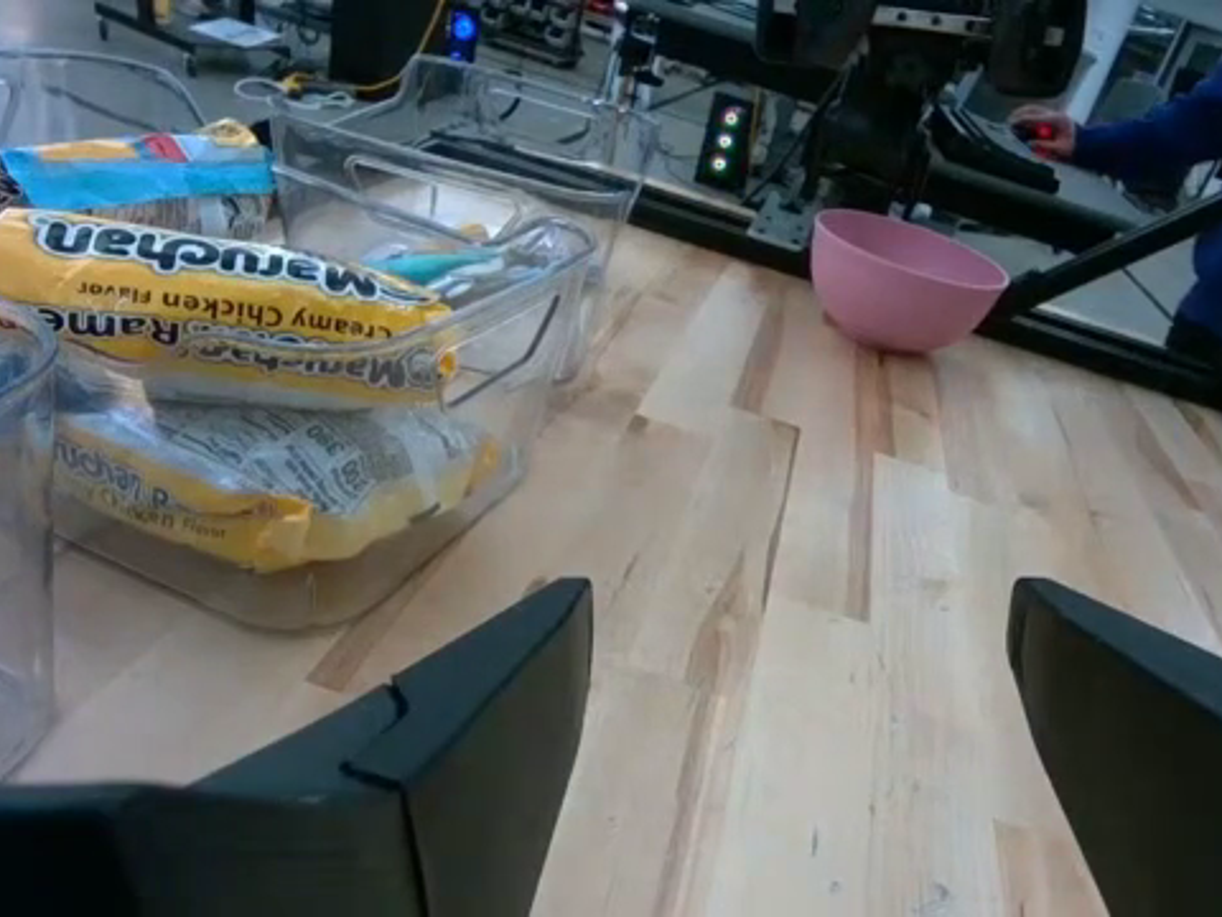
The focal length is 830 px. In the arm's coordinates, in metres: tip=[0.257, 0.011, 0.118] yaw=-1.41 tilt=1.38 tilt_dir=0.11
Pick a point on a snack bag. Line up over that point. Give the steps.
Snack bag: pixel (169, 301)
Where the gripper would land: below the picture
Gap right in the picture ≈ -0.153 m
Gap up in the picture ≈ 0.123 m
Picture right, in the arm's axes = (cos(yaw), sin(yaw)) = (cos(-1.41), sin(-1.41)) = (0.160, -0.987)
Picture up, in the arm's axes = (-sin(yaw), cos(yaw)) = (0.987, 0.160)
Move = gap right × picture right + gap up × picture up = -0.153 × (0.160, -0.987) + 0.123 × (0.987, 0.160) = (0.097, 0.171) m
Goal = tip + move = (0.257, 0.011) + (0.097, 0.171) = (0.354, 0.182) m
Length of the move = √(0.097² + 0.171²) = 0.197 m
Lined up before the move (within 0.02 m)? 0.197 ≥ 0.02, so no
